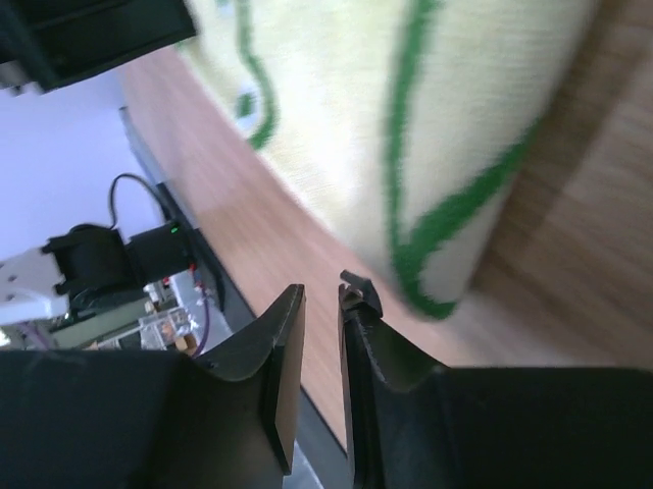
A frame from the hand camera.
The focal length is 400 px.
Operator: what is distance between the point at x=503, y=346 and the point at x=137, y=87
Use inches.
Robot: 19.0
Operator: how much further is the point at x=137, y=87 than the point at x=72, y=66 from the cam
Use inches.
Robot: 10.9
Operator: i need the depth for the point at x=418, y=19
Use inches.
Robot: 3.2
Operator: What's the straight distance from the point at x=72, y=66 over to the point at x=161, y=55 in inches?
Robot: 6.2
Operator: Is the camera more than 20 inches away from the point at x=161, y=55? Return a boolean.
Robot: false
